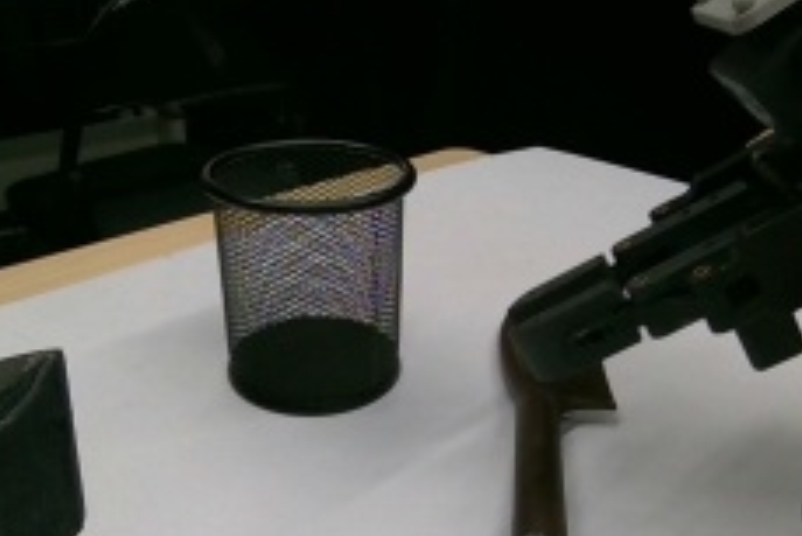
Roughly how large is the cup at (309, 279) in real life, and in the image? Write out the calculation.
Physical size ≈ 12.6 cm
Edge pixels: (309, 141), (309, 411)
Apparent size = 411 − 141 = 270 px
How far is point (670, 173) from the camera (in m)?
1.322
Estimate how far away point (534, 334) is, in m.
0.267
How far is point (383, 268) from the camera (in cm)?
31.9
